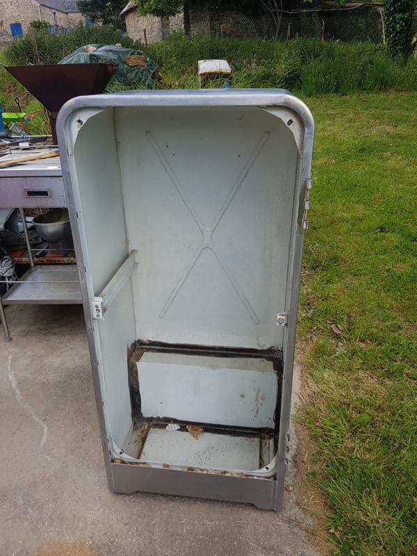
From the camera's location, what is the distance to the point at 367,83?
946 cm

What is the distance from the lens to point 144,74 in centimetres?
901

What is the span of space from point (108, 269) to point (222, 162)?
2.50 feet

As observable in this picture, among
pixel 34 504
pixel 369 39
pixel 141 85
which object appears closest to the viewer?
pixel 34 504

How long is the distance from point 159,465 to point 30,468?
0.78m

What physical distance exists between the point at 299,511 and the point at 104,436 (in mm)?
971

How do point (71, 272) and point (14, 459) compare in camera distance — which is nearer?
point (14, 459)

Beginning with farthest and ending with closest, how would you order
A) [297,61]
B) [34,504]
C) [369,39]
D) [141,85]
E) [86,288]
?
[369,39], [297,61], [141,85], [34,504], [86,288]

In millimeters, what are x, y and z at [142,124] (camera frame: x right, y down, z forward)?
(-323, -746, 2096)

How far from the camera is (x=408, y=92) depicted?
941cm

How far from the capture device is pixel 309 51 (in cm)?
1094

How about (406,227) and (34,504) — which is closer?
(34,504)

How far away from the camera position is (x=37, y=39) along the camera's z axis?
1422 cm

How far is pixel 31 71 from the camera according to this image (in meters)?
2.92

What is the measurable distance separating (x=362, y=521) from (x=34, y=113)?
24.3 feet

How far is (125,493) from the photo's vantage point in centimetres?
208

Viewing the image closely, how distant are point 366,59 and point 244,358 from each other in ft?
32.4

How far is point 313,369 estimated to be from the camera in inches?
115

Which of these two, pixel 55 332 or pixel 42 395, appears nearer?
pixel 42 395

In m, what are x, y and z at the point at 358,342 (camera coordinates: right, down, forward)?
(1.08, 0.47, 3.10)

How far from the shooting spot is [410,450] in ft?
7.30

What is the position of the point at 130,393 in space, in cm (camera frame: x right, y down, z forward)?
(-43, 64, 239)

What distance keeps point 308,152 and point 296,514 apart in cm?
162
